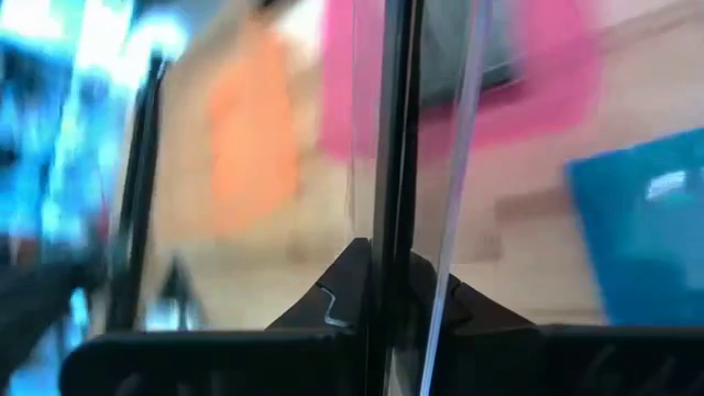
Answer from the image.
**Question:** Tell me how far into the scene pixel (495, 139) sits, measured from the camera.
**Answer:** About 274 millimeters.

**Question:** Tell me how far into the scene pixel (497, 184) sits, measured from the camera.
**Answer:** About 269 millimeters.

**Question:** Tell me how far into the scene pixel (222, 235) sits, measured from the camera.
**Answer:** About 467 millimeters.

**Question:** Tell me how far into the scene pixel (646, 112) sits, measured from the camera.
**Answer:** About 220 millimeters.

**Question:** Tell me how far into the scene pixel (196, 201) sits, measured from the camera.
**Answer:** About 519 millimeters.

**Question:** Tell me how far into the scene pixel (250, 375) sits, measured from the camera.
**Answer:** About 35 millimeters.

